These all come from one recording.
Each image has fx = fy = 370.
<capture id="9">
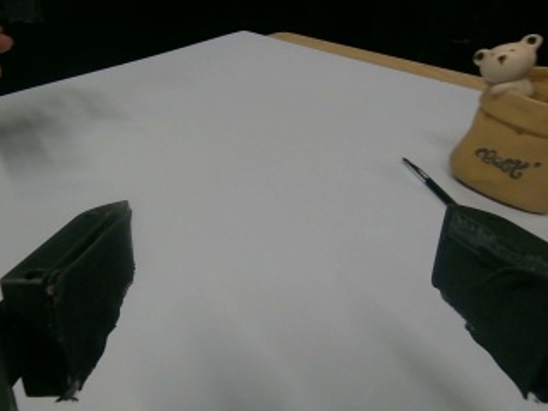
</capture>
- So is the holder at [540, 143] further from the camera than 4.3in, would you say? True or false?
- true
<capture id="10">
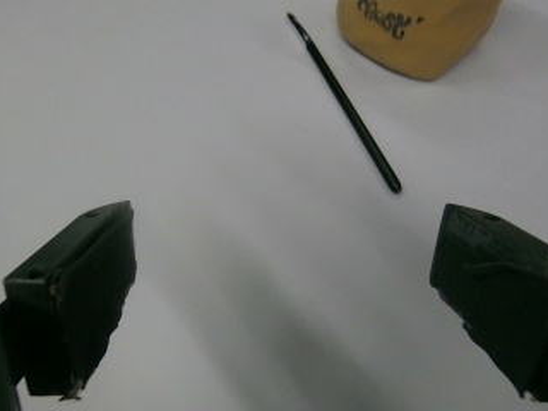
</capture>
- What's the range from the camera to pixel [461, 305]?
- ~3.5in
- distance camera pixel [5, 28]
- ~10.7in
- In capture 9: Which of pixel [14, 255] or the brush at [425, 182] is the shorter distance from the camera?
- pixel [14, 255]
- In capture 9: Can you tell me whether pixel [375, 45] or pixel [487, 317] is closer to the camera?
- pixel [487, 317]
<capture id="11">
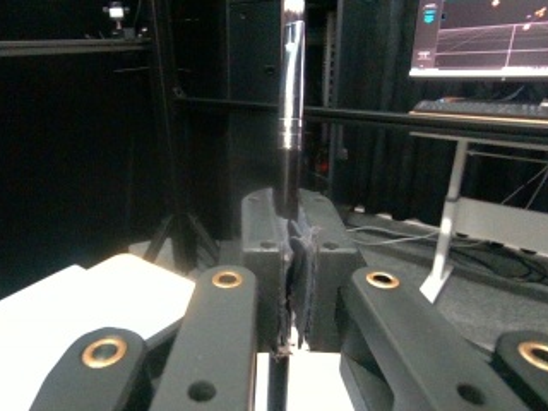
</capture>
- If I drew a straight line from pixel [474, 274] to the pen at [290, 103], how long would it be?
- ~75.9in
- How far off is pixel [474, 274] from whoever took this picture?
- ~69.2in
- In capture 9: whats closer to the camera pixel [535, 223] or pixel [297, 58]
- pixel [535, 223]
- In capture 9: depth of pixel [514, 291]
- ~2.8in
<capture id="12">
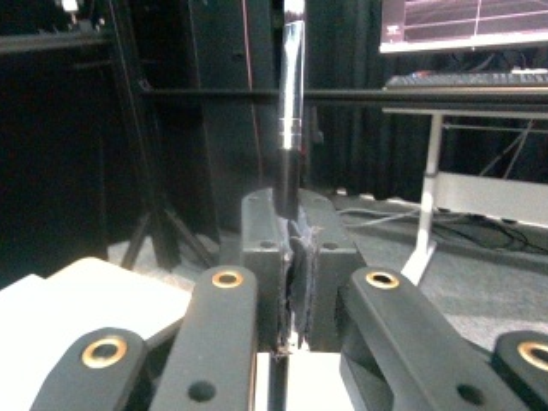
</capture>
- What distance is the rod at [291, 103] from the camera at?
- ~3.7in
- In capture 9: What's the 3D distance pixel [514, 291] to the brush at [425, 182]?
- ~9.6in
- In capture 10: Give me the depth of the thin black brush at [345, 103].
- ~8.3in
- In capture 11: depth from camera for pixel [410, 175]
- ~82.6in
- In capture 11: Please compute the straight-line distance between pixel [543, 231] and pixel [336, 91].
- ~41.9in
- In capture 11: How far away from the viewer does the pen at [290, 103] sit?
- ~3.7in
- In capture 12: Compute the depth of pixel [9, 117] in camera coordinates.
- ~41.7in
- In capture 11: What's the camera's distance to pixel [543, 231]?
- ~54.8in
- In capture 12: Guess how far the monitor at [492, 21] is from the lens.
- ~47.5in
